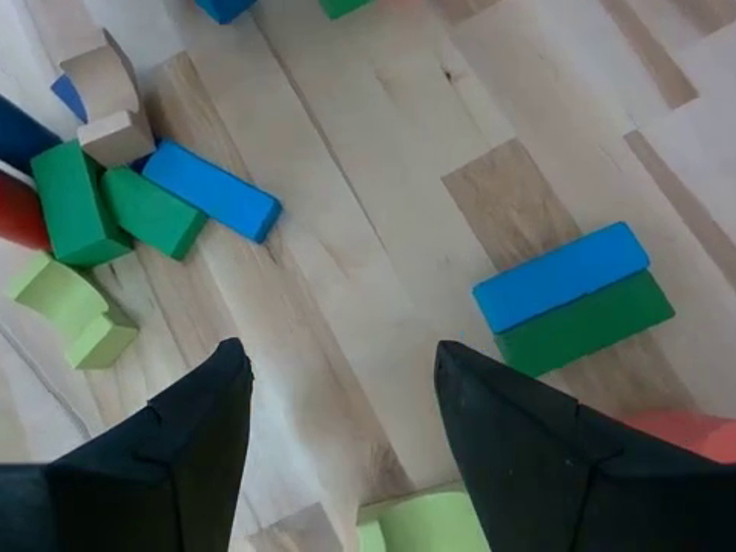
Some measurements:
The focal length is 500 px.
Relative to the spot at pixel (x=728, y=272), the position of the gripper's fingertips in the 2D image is lower.
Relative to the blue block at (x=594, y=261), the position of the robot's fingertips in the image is lower.
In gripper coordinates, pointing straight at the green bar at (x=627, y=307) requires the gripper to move down.
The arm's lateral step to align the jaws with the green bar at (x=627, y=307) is 14.1 cm to the right.
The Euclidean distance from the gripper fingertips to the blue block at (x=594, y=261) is 17.9 cm.
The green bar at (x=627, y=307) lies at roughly 22.6 cm from the camera.
